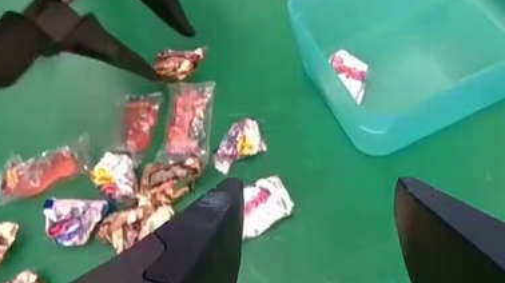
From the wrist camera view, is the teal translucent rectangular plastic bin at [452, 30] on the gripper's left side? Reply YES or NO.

NO.

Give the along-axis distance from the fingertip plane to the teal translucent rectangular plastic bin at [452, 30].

The teal translucent rectangular plastic bin at [452, 30] is 11.0 in ahead.

